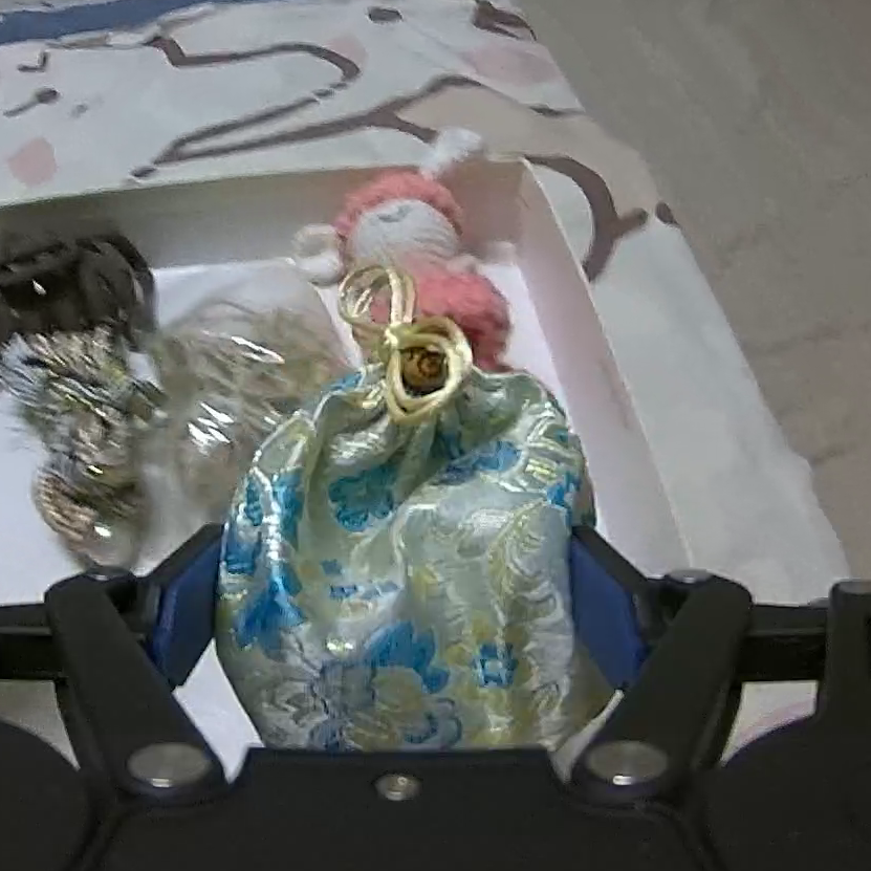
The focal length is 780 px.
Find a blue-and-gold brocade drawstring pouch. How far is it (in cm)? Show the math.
Position in the image: (396, 529)
Edge pixels: (231, 511), (591, 503)
Apparent span = sqrt((591 - 231)^2 + (511 - 503)^2) = 360 px
True span: about 6.2 cm
Distance = focal length * true span / apparent span = 780 * 6.2 / 360 = 13.4 cm
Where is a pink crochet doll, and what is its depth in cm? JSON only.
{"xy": [401, 218], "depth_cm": 30.9}
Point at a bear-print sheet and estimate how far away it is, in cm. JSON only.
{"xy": [0, 132], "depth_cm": 43.5}
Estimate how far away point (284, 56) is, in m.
0.485
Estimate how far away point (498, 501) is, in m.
0.126
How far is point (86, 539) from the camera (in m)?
0.247
